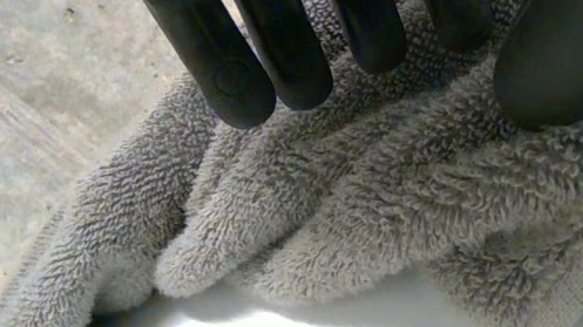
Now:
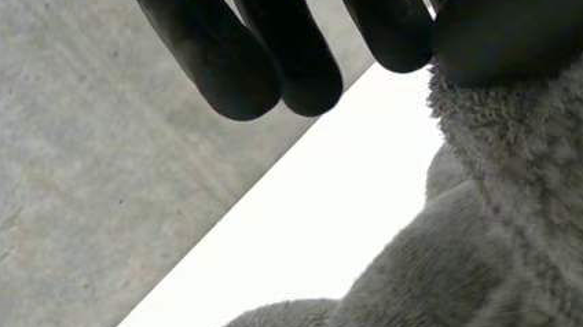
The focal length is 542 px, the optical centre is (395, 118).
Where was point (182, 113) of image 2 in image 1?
[43, 91]
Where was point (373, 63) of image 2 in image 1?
hidden
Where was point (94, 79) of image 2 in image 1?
out of view
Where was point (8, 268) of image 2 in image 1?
out of view
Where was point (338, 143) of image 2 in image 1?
hidden
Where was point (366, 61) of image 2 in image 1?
hidden
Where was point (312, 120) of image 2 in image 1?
hidden
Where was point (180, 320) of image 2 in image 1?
out of view
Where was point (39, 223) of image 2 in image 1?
out of view
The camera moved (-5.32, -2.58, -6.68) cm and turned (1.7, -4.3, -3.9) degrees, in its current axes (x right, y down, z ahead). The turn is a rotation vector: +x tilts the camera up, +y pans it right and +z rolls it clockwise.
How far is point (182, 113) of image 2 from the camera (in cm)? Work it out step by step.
Match in image 1: (43, 91)
Lens distortion: small
With the camera's turn undone = (43, 91) rotated by (-1.7, 4.3, 3.9) degrees = (101, 86)
Parallax in x = 101 - 182 = -81 px
Pixels from centre = 101 - 395 = -294 px
Depth = (focal length · move right - pixels from centre · move ahead) / parallax = (542 · (-5.32) - (-294) · (-6.68)) / (-81) = (-2883.44 - 1963.92) / (-81) = -4847.36 / (-81) = 59.8 cm
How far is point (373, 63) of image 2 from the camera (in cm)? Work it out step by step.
Match in image 1: hidden, so can't triangulate
Depth ≈ 72.3 cm
